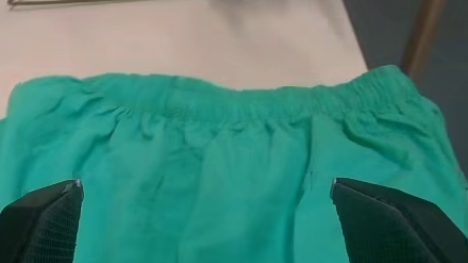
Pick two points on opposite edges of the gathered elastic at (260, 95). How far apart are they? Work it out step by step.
Physical size ≈ 19.4 cm
Opposite edges: (108, 100), (416, 91)
Size in pixels = √((416 − 108)² + (100 − 91)²) = 308 px
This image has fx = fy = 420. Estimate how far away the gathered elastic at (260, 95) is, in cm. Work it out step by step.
Depth = focal length × physical size / size in pixels = 420 × 19.4 / 308 = 26.5 cm
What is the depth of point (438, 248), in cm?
6.6
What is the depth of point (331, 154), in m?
0.225
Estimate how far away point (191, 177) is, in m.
0.238
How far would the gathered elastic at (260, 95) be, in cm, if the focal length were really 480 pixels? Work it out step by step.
Depth = focal length × physical size / size in pixels = 480 × 19.4 / 308 = 30.2 cm
